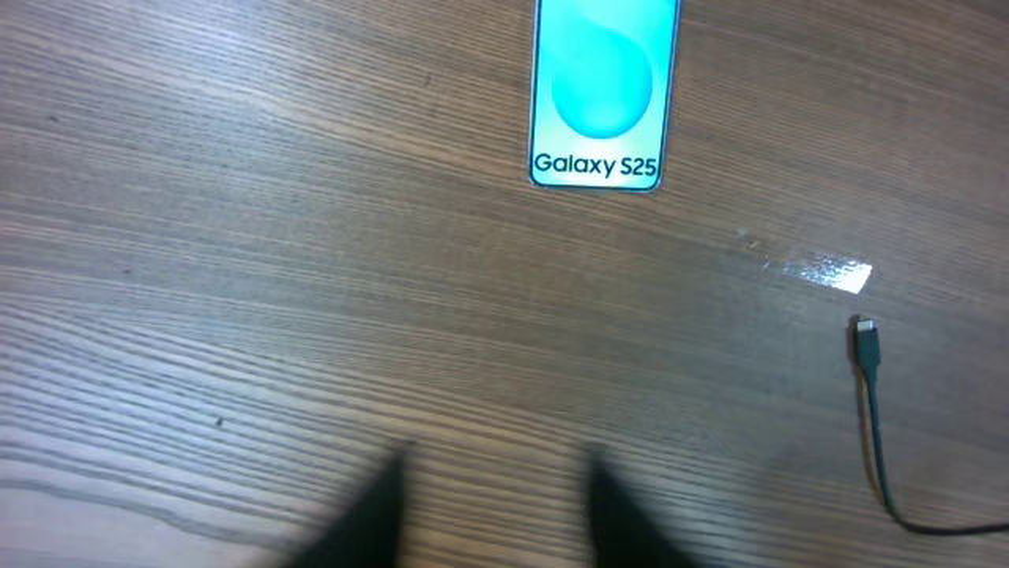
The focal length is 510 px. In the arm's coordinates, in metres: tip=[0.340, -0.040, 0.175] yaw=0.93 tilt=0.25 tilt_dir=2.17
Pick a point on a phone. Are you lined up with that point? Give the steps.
Phone: pixel (604, 56)
Going straight down, the gripper lands at: (474, 273)
Offset right in the image ≈ 0.064 m
Offset up in the image ≈ 0.110 m
Image right, in the arm's axes = (cos(yaw), sin(yaw)) = (cos(0.93), sin(0.93)) = (0.598, 0.802)
Image up, in the arm's axes = (-sin(yaw), cos(yaw)) = (-0.802, 0.598)
Move = offset right · image right + offset up · image up = 0.064 · (0.598, 0.802) + 0.110 · (-0.802, 0.598) = (-0.050, 0.117) m
Goal = tip + move = (0.340, -0.040) + (-0.050, 0.117) = (0.290, 0.077) m
Length of the move = √((-0.050)² + 0.117²) = 0.127 m
Lined up (within 0.02 m)? 0.127 ≥ 0.02, so no
